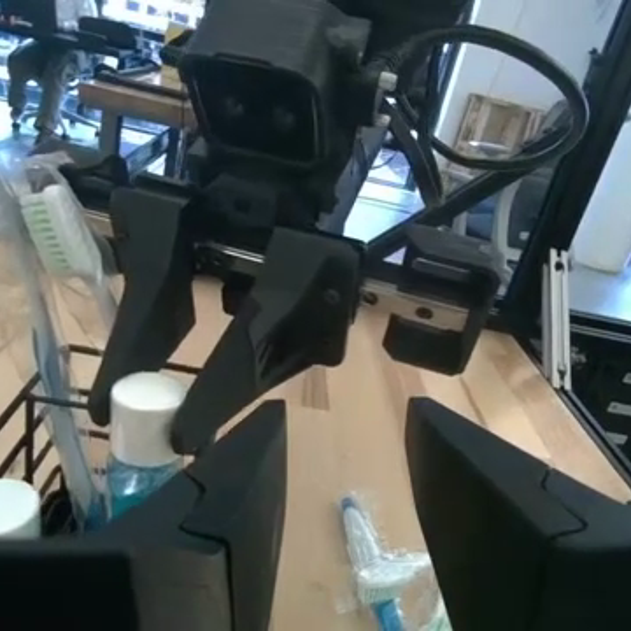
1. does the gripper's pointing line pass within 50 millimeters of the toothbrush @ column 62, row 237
No
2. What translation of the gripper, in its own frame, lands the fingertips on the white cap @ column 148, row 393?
The hand-frame displacement from the fingertips to the white cap @ column 148, row 393 is 55 millimeters to the left, 21 millimeters down and 51 millimeters forward.
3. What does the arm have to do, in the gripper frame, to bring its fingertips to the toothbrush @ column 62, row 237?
It's 84 millimeters to the left, 20 millimeters up and 75 millimeters forward in the gripper's frame.
